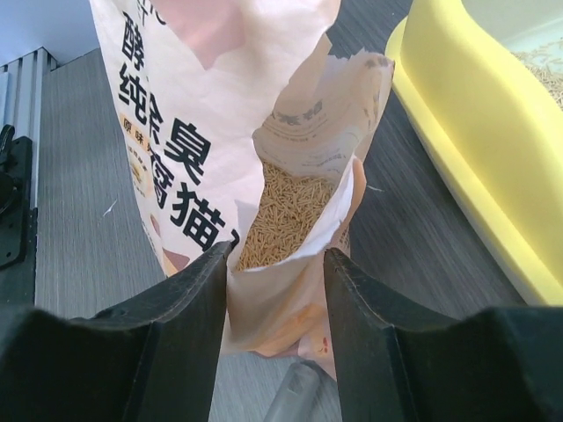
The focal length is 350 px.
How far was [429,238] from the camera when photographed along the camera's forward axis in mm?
292

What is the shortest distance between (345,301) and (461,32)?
183mm

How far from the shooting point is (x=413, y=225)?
300 mm

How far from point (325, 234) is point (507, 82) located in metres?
0.13

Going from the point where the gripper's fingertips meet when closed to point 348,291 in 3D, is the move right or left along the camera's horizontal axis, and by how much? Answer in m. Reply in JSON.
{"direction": "right", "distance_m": 0.021}

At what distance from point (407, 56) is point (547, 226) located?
0.16 meters

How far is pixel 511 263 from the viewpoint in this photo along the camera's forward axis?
0.20m

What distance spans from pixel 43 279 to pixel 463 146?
0.43 metres

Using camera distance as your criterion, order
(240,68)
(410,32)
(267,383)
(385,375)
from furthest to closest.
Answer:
(267,383) > (410,32) > (240,68) > (385,375)

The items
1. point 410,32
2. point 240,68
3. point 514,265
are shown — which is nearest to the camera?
point 240,68

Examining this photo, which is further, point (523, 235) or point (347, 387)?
point (523, 235)

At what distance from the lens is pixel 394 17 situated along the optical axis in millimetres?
413

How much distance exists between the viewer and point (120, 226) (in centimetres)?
38.2

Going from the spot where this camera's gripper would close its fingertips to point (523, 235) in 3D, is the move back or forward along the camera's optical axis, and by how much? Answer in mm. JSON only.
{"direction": "forward", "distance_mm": 47}

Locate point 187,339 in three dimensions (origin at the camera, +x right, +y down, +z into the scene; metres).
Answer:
(-0.024, 0.032, 0.085)

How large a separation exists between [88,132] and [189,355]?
474 millimetres

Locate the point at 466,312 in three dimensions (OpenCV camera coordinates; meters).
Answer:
(0.141, 0.078, 0.261)

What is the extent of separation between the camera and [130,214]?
1.265ft

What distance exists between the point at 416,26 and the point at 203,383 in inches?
9.93

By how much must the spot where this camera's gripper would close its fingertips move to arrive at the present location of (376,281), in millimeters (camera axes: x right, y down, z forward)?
(30, 3, -48)

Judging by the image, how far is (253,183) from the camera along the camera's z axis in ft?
0.43

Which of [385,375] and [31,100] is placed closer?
[385,375]

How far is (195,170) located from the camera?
0.14 metres

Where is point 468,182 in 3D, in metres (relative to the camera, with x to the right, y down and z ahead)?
(0.119, -0.018, 0.219)

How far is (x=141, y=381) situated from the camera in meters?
0.06

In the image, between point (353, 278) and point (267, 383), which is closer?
point (353, 278)

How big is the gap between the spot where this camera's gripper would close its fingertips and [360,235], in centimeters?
17.5
